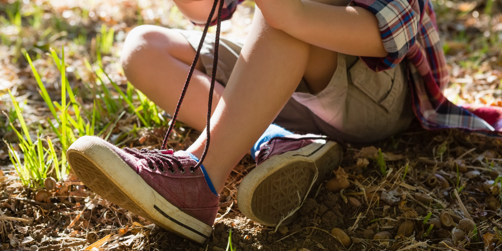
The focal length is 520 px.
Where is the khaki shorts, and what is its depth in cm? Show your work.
Location: (338, 102)
Edges: (175, 29), (412, 118)
Apparent size = √((412 − 175)² + (118 − 29)²) = 253 px
Physical size ≈ 39.4 cm
Depth = focal length × physical size ÷ apparent size = 520 × 39.4 ÷ 253 = 81.0 cm
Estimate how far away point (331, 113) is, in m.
0.80
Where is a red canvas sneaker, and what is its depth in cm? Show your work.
Location: (148, 184)
Edges: (70, 148), (216, 214)
Apparent size = √((216 − 70)² + (214 − 148)²) = 160 px
Physical size ≈ 19.6 cm
Depth = focal length × physical size ÷ apparent size = 520 × 19.6 ÷ 160 = 63.7 cm
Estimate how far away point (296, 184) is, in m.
0.70
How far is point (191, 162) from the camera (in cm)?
66.1
